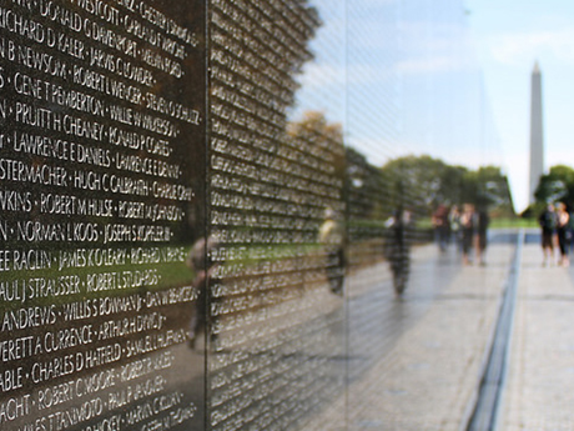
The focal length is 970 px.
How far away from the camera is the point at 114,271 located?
2.05 metres

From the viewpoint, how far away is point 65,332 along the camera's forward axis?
71.9 inches

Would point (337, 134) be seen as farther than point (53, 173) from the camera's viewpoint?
Yes

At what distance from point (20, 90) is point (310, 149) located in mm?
2154

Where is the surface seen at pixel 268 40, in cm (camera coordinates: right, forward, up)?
(-6, 328, 59)

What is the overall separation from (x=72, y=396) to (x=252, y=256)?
4.10 ft

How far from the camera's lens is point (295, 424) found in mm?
3363

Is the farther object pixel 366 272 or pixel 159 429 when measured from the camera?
pixel 366 272

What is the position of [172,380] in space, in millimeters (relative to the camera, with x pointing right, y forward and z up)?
(-276, 2332, -399)

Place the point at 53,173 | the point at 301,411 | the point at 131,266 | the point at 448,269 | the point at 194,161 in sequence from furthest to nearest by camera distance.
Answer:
1. the point at 448,269
2. the point at 301,411
3. the point at 194,161
4. the point at 131,266
5. the point at 53,173

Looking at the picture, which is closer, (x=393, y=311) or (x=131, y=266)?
(x=131, y=266)

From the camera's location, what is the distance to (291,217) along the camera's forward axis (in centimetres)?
345

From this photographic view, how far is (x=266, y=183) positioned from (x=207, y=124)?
1.92 ft

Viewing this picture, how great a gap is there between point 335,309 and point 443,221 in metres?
5.90

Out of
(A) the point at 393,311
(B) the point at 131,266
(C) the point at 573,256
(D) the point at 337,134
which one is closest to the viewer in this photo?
(B) the point at 131,266

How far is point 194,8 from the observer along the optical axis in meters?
2.53

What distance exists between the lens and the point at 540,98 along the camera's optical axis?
229ft

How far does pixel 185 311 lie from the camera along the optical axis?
2440mm

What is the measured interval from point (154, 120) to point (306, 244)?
150cm

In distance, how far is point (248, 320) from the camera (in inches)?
116

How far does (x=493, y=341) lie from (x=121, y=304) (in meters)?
10.7

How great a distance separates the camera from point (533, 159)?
7802cm

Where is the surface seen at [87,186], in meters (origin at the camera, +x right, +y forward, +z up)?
(-0.40, 1.94, 0.06)
